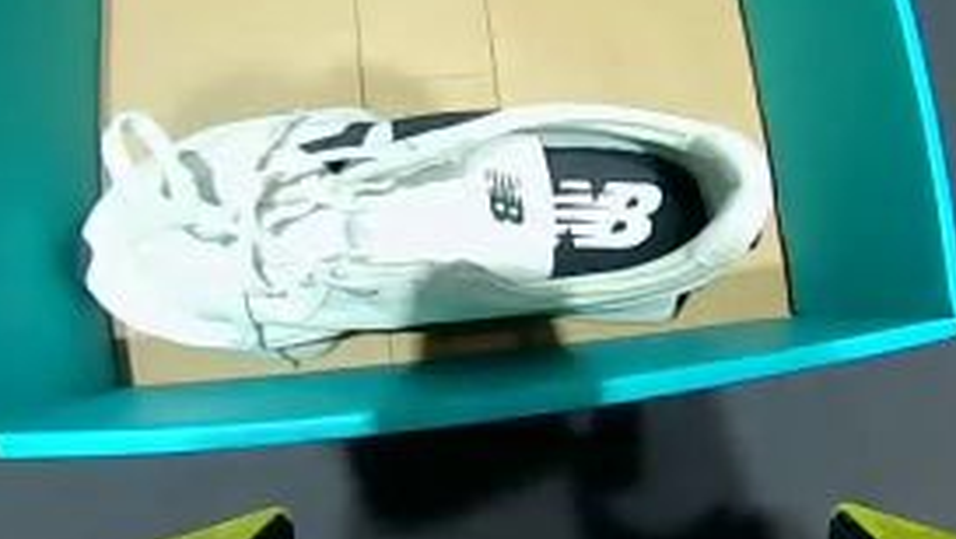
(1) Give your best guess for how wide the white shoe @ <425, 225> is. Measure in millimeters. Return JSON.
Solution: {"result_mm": 75}
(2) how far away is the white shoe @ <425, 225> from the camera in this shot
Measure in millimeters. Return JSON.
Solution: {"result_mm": 262}
